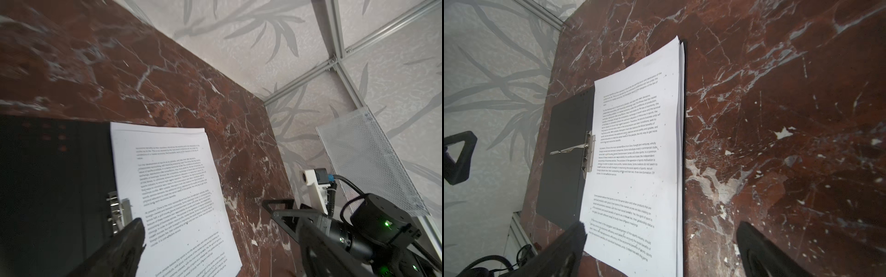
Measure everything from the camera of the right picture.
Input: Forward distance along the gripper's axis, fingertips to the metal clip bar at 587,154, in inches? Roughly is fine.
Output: 9 in along the approach axis.
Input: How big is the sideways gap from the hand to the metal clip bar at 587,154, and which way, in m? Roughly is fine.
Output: That's 0.15 m to the left.
